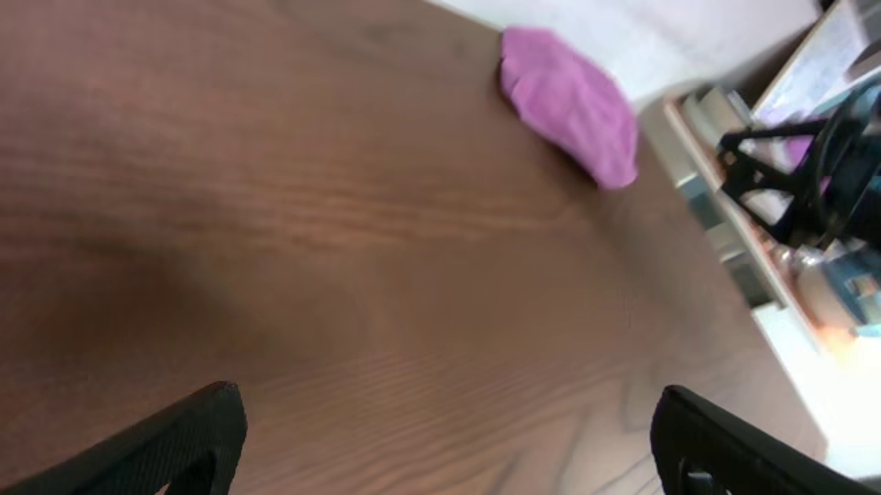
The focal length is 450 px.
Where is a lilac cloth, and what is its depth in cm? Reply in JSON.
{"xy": [567, 98], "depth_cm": 62.2}
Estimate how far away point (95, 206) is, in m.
0.23
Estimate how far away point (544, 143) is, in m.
0.61
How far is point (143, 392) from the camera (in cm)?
20.8
